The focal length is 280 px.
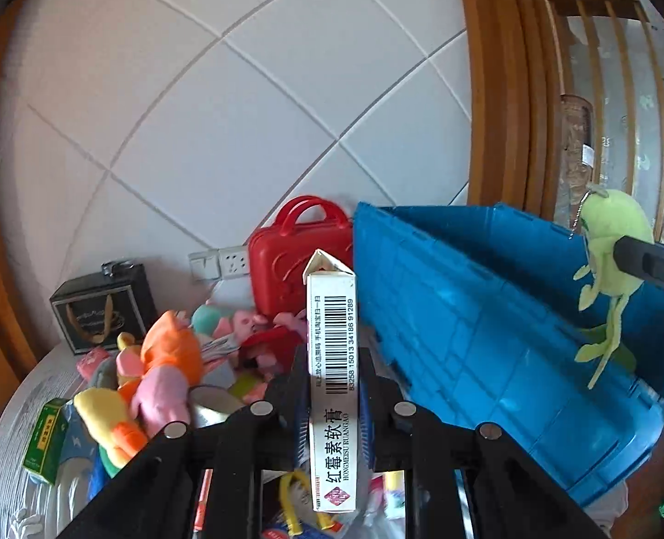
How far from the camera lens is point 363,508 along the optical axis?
0.887ft

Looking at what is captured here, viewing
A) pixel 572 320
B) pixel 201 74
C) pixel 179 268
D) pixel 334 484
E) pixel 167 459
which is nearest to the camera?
pixel 167 459

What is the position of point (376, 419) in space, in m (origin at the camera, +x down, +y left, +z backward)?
(0.043, -0.013, -0.072)

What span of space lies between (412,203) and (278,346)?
0.594 meters

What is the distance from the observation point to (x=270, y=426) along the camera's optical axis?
0.230 ft

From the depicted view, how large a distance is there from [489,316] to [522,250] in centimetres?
46.0

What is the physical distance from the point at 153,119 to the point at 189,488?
28.34 inches

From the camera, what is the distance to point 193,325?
1.853ft

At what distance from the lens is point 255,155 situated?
62.7 centimetres

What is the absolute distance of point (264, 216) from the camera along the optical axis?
2.271 feet

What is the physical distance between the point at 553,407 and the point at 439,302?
17.2 cm

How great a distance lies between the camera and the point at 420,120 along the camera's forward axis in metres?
0.728

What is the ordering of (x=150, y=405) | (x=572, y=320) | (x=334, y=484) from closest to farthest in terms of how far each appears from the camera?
(x=334, y=484) < (x=150, y=405) < (x=572, y=320)

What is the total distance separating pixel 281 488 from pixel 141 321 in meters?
0.507

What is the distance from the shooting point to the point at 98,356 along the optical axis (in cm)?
44.8

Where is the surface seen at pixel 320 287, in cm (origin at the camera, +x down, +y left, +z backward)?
(0.6, 0.4, -9.7)

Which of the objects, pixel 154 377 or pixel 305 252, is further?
pixel 305 252

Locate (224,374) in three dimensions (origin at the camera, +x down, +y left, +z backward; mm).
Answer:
(177, 184, -433)

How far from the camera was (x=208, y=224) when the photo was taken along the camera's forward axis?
2.126 ft

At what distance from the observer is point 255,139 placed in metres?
0.612

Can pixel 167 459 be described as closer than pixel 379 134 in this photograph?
Yes

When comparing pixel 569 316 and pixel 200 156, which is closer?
pixel 569 316

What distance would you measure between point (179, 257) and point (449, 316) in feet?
2.090
